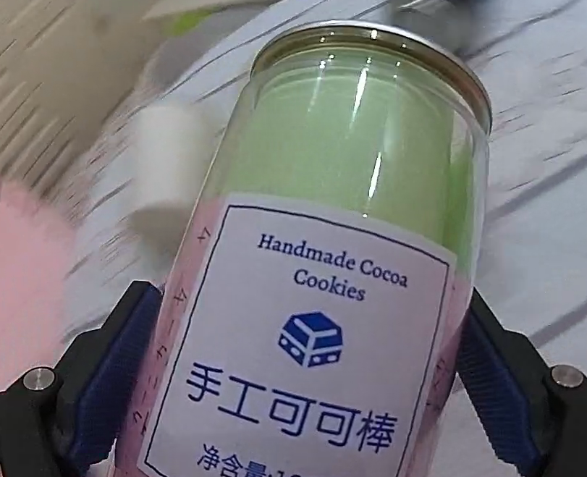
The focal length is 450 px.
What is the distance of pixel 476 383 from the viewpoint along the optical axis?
9.2 cm

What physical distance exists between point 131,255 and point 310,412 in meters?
0.279

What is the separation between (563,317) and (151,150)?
0.861 ft

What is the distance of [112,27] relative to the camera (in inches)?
70.69

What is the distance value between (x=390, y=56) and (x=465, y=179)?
0.036 metres

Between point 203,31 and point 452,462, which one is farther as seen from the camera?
point 203,31

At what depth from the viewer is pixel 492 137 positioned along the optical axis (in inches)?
9.53

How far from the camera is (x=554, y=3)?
10.84 inches

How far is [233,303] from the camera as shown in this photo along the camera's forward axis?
8.4 cm

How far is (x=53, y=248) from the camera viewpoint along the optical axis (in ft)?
2.635

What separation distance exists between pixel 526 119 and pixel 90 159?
58.98 inches

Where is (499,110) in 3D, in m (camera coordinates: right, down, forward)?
(0.130, -0.077, 0.250)

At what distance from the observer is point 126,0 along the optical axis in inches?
70.74

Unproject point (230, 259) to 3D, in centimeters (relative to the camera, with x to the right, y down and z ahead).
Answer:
(-1.2, 0.4, 8.7)

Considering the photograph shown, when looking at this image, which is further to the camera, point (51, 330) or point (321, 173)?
point (51, 330)

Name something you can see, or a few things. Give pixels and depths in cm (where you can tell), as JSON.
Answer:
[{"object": "clear cookie can", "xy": [337, 293]}, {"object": "white cup", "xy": [167, 163], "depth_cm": 28.3}]

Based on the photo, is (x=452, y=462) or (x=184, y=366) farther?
(x=452, y=462)

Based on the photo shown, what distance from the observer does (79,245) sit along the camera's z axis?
1.215 ft
